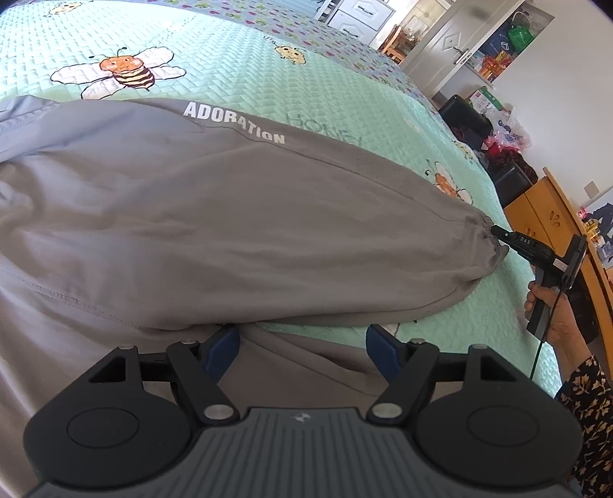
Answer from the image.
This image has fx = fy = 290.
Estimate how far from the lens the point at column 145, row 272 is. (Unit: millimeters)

147

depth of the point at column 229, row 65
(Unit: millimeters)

347

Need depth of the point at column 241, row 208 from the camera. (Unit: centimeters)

21.4

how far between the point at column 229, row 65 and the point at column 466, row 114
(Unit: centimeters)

163.1

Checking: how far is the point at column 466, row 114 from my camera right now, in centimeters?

136.5

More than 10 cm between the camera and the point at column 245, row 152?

Yes.

